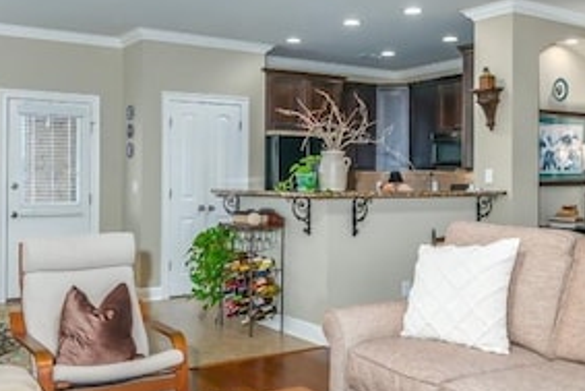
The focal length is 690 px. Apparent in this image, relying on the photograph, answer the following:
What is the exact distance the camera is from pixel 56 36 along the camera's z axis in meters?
6.72

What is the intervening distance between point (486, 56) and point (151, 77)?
3.12 meters

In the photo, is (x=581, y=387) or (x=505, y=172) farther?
(x=505, y=172)

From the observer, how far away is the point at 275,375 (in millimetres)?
4229

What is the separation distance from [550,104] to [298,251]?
9.31ft

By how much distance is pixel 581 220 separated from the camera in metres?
6.21

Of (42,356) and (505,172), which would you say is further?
(505,172)

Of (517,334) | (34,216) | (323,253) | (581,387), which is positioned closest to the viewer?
(581,387)

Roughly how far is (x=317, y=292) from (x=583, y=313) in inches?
101

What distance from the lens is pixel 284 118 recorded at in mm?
7580

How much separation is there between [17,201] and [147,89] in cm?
160

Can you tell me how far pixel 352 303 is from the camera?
502cm

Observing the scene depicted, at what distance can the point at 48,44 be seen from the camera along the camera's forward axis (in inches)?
264

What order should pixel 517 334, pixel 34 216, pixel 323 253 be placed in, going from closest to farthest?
pixel 517 334 → pixel 323 253 → pixel 34 216

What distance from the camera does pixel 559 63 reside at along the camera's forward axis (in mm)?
6312

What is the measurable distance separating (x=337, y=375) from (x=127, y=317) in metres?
1.05

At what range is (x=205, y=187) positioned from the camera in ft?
23.1

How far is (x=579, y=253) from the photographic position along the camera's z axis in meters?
2.77

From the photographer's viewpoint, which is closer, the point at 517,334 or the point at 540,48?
the point at 517,334

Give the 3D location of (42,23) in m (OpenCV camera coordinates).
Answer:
(-2.27, -1.57, 6.40)

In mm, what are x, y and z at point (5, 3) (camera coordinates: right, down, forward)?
(-2299, -1548, 5651)

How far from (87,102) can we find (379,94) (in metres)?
3.64

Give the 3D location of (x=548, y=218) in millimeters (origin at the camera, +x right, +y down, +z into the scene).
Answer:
(2351, 206, 6232)
